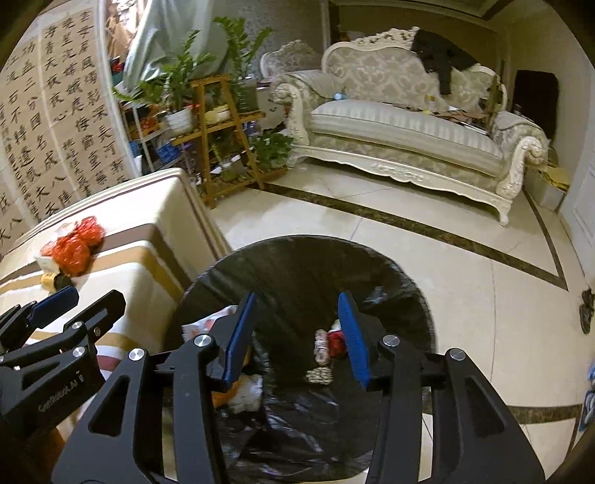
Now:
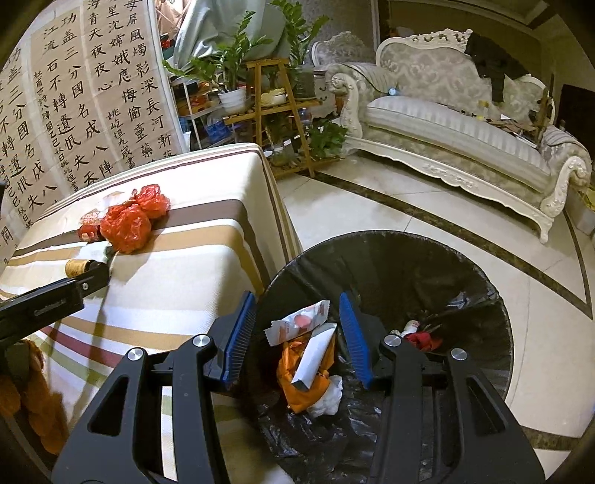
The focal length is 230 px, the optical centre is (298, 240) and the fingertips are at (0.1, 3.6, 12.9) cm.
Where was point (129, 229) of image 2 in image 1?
[72, 256]
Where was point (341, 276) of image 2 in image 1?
[252, 282]
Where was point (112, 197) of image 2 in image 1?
[62, 229]
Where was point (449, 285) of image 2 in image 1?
[367, 281]
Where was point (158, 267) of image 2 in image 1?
[94, 285]
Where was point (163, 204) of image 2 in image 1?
[98, 233]
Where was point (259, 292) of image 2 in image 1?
[177, 301]
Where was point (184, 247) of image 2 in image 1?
[110, 267]
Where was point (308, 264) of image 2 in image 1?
[219, 273]
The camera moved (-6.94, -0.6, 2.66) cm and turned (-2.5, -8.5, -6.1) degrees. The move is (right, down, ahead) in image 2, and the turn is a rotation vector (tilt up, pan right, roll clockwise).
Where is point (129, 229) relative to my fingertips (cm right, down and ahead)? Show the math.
Same point in image 1: (72, 256)
Lens distortion: too large to triangulate
Depth ≈ 16.2 cm
Right of the camera ≈ -14.9 cm
Down from the camera ≈ -1.0 cm
From the fingertips = (right, down, depth) − fingertips = (-14.9, -1.0, 16.2) − (0.1, 3.6, 12.9) = (-15.0, -4.6, 3.3) cm
Is that point where the fingertips would close? no
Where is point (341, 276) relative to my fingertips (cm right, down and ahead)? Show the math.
Same point in image 1: (252, 282)
Lens distortion: small
With the camera's turn undone = (252, 282) rotated by (2.5, 8.5, 6.1) degrees = (283, 268)
Disparity in x = 283 − 341 = -58 px
Pixels from centre = 283 − 298 = -15 px
Depth = (focal length × move right − pixels from centre × move ahead) / disparity = (230 × (-6.94) − (-15) × 2.66) / (-58) = (-1596.2 − (-39.9)) / (-58) = -1556.3 / (-58) = 26.8 cm
Right of the camera = (x − centre x) × depth / focal length = (341 − 298) × 26.8 / 230 = 5.0 cm
Down from the camera = (y − centre y) × depth / focal length = (276 − 240) × 26.8 / 230 = 4.2 cm
From the fingertips = (right, down, depth) − fingertips = (5.0, 4.2, 26.8) − (0.1, 3.6, 12.9) = (4.9, 0.6, 13.9) cm
Is that point where the fingertips would close? no
